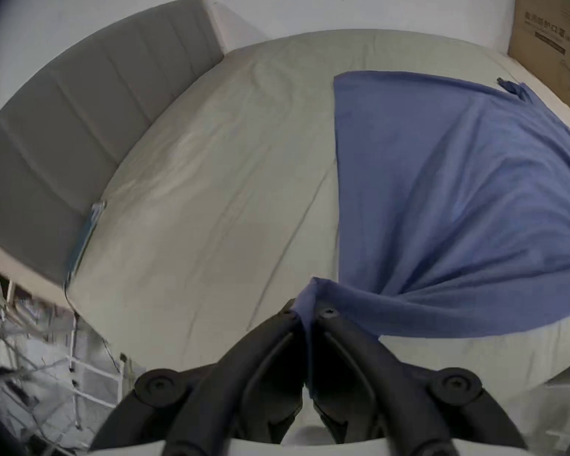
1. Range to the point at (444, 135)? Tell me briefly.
Approximately 0.210 metres.
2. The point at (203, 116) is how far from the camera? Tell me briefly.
I'd say 0.382 metres.
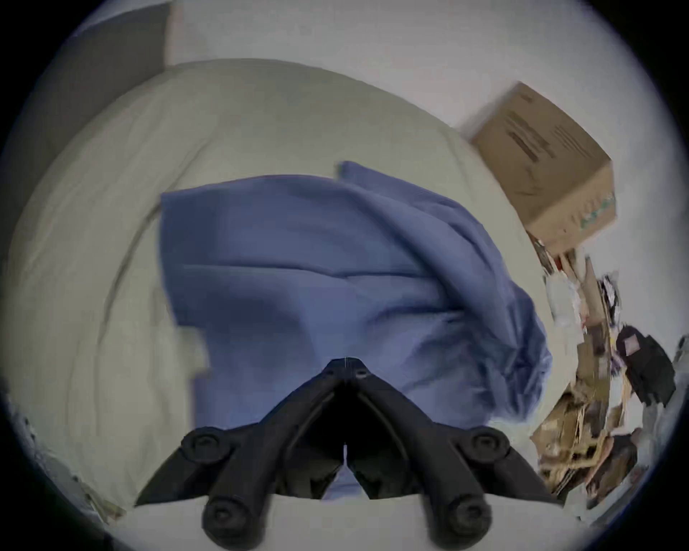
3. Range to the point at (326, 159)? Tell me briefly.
Approximately 0.229 metres.
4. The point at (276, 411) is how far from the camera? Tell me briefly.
I'd say 0.062 metres.
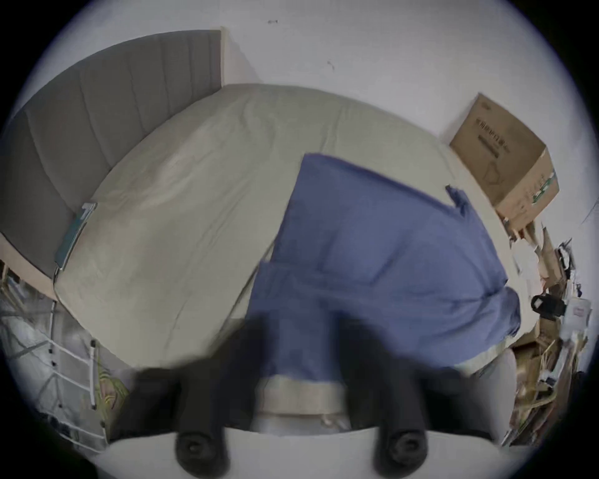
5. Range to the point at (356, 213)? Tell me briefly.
Approximately 0.275 metres.
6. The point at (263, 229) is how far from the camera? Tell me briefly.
I'd say 0.235 metres.
